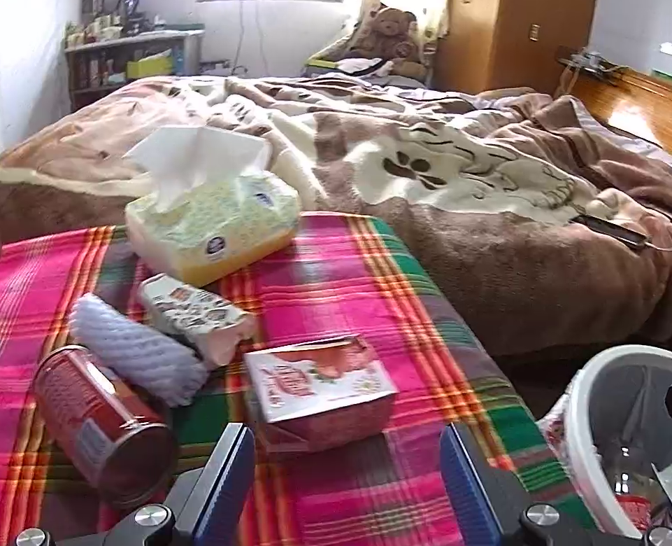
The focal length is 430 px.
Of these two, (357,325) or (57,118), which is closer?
(357,325)

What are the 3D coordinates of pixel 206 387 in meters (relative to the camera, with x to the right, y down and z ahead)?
(-0.081, 0.069, 0.252)

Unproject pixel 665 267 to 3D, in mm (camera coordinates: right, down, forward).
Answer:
(612, -30, 633)

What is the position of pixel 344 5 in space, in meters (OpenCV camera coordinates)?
(0.036, -1.666, 2.306)

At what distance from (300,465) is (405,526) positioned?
0.213 ft

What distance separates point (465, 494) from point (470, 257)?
53.1 centimetres

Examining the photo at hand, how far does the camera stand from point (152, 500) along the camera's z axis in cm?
18.5

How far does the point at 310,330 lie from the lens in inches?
12.02

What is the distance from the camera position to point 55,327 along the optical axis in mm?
282

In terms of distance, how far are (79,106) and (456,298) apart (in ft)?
7.85

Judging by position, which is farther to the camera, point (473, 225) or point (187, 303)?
point (473, 225)

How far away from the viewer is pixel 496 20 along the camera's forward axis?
1.69m

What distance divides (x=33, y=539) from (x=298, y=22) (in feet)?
9.15

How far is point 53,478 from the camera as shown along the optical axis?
0.597ft

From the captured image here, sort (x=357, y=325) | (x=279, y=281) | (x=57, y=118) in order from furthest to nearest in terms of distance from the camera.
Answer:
(x=57, y=118)
(x=279, y=281)
(x=357, y=325)

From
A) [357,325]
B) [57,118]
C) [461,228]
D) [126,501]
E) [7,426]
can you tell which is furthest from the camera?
[57,118]

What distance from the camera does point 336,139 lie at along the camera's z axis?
83.4 cm

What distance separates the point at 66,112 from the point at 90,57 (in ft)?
1.09

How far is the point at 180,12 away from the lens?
2.17 meters

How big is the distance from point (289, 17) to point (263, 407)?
2687mm

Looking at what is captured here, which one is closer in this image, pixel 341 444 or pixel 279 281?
pixel 341 444

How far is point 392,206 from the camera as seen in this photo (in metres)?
0.64

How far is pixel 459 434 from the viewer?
10.5cm
